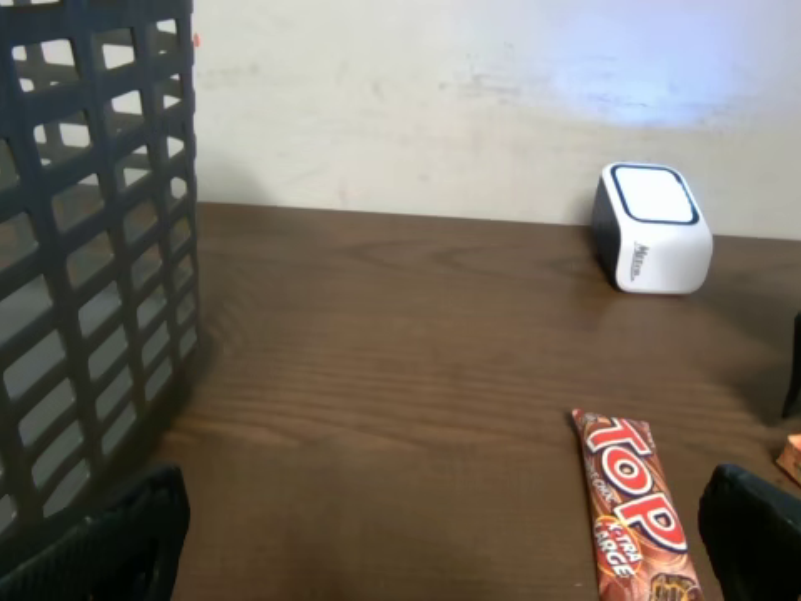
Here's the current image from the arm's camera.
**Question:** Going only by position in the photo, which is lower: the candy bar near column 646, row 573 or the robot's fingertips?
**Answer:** the candy bar near column 646, row 573

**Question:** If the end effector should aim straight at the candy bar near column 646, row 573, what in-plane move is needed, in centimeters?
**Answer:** 9.6 centimetres right; 15.1 centimetres down

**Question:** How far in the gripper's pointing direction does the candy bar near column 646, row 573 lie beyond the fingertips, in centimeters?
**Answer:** 9.9 centimetres

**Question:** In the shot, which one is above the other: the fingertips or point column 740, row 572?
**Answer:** the fingertips

